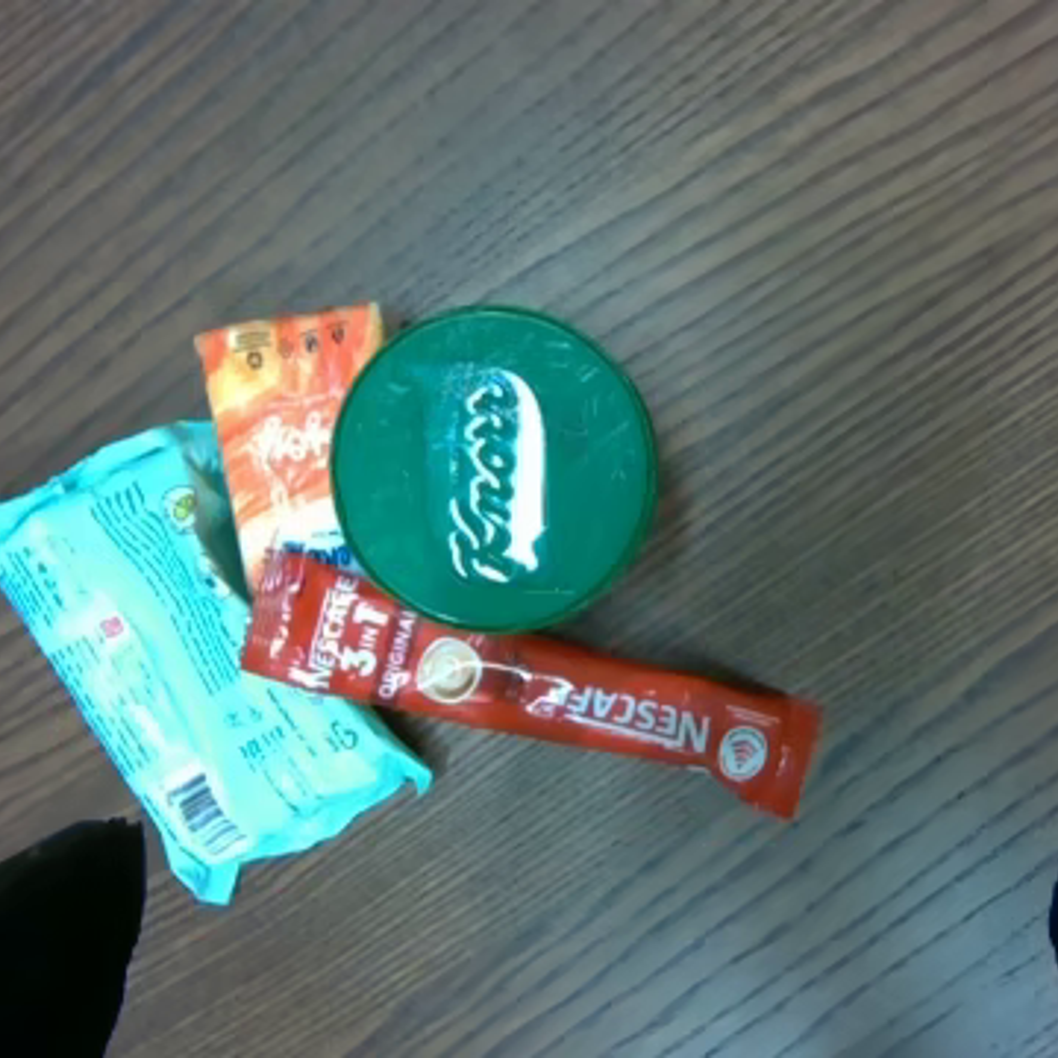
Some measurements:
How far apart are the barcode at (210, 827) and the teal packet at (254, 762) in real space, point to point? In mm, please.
24 millimetres.
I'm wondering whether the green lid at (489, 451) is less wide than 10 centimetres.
Yes.
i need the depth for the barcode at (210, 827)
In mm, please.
264 millimetres.
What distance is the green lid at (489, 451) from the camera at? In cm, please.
19.1 centimetres.
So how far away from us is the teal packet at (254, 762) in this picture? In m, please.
0.260 metres.
